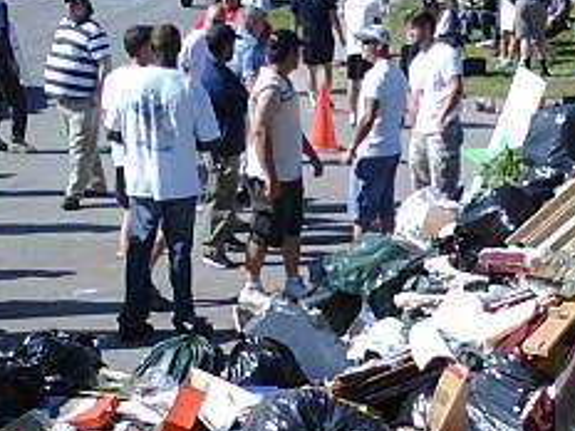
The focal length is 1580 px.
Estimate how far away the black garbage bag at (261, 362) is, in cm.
747.3
